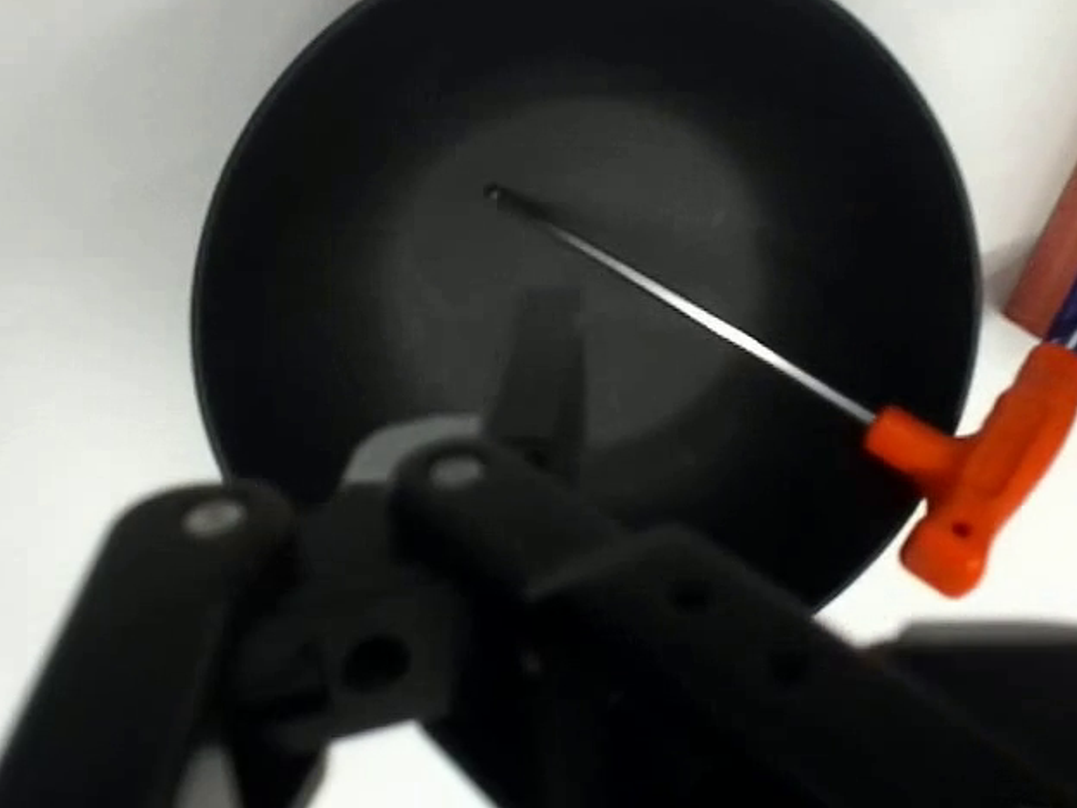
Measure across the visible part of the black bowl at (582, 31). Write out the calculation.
True size ≈ 18.2 cm
Edges: (231, 157), (979, 321)
Size in pixels = √((979 − 231)² + (321 − 157)²) = 766 px
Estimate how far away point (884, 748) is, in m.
0.074
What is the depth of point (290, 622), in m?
0.098
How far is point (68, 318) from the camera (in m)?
0.350
